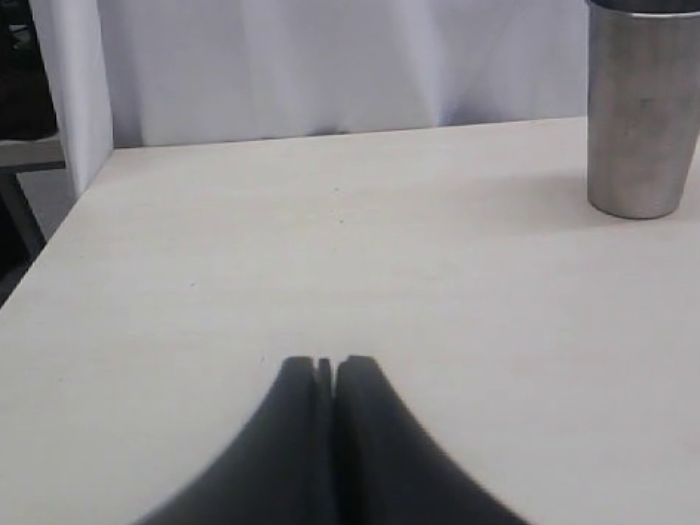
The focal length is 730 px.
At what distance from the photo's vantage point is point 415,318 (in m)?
0.45

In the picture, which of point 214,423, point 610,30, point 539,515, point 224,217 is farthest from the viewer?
point 224,217

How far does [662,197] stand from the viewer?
50.9 centimetres

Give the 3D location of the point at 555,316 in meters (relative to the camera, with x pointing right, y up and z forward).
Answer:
(0.122, -0.032, 0.436)

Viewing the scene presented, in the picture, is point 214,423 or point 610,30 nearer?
point 214,423

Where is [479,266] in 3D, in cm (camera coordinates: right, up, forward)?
(8.7, -0.2, 48.9)

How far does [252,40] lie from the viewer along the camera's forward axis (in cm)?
64.9

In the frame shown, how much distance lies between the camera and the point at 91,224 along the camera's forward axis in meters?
0.59

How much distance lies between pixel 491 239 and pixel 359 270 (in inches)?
3.84

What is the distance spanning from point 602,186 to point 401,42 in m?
0.23

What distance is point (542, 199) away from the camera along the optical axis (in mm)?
558

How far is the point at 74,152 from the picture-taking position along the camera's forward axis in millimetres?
651

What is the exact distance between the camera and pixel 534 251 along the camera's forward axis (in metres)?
0.50

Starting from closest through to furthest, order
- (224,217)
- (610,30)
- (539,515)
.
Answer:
(539,515)
(610,30)
(224,217)

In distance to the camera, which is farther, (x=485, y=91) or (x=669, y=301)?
(x=485, y=91)

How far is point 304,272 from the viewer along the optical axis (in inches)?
19.71

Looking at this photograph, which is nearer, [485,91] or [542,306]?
[542,306]

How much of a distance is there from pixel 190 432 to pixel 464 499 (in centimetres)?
33.0

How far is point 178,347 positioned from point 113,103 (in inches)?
13.36

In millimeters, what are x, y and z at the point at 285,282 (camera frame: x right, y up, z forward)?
(-44, -14, 492)

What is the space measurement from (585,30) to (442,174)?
187mm

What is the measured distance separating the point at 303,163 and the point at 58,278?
23.1 centimetres

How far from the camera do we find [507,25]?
0.65 metres
